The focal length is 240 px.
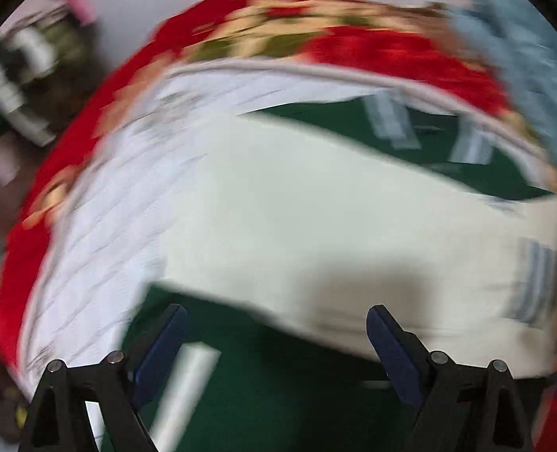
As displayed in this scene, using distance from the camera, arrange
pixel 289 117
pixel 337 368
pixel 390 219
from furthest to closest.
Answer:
pixel 289 117, pixel 390 219, pixel 337 368

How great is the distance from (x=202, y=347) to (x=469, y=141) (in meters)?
0.451

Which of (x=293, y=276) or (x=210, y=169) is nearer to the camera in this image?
(x=293, y=276)

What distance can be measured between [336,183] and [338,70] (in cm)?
25.5

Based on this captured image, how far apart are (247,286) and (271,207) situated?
0.087m

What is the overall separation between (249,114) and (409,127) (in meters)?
0.230

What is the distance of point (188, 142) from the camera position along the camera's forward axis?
320mm

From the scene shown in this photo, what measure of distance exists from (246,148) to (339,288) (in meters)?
0.204

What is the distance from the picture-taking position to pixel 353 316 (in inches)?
7.90

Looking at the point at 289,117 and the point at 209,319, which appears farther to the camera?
the point at 289,117

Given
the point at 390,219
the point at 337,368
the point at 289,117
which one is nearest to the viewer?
the point at 337,368

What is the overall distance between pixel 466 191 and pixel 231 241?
293 millimetres

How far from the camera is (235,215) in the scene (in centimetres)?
26.0

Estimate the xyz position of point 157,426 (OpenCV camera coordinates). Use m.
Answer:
(-0.131, 0.213, 0.168)

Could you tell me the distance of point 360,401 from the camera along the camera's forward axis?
0.164 meters

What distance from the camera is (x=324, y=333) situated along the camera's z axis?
198 mm

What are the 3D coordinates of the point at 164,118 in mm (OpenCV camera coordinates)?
(-196, -191, 358)

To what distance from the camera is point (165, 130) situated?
0.343 m

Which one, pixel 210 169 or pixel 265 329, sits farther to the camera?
pixel 210 169

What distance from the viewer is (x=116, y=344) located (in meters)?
0.212

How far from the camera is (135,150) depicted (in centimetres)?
33.6

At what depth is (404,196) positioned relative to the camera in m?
0.243

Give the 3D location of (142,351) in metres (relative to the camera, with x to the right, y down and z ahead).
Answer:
(-0.050, 0.045, 0.069)
